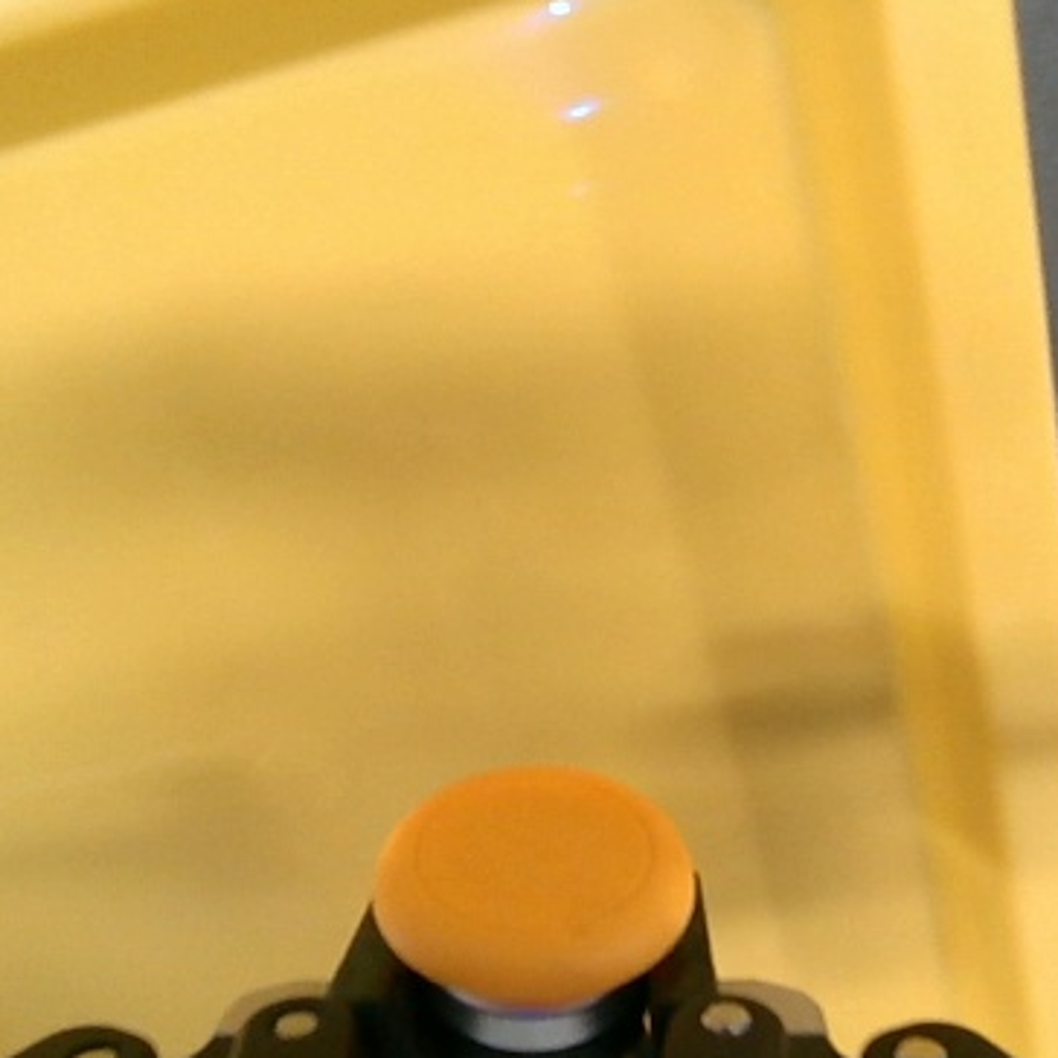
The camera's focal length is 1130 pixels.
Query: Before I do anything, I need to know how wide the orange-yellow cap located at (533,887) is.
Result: 0.038 metres
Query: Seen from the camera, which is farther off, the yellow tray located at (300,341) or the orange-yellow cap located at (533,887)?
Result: Farther: the yellow tray
